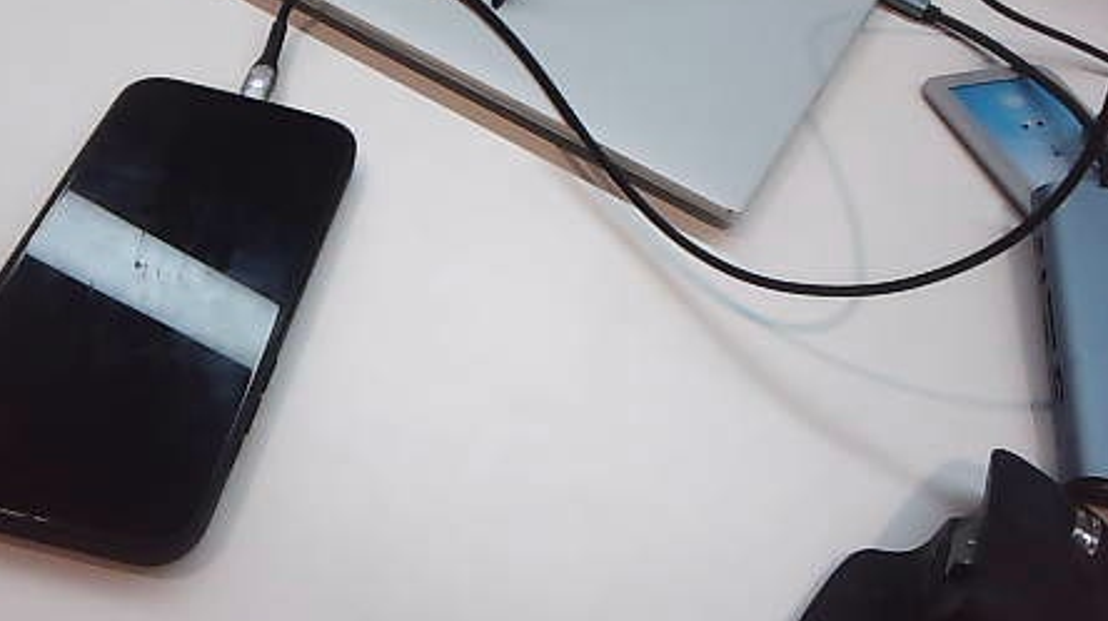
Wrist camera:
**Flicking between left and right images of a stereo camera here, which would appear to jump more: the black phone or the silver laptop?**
The black phone.

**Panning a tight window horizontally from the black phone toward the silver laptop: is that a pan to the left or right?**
Right.

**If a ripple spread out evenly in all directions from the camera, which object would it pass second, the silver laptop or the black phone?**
The silver laptop.

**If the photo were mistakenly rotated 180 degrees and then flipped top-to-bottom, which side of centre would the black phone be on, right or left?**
Right.

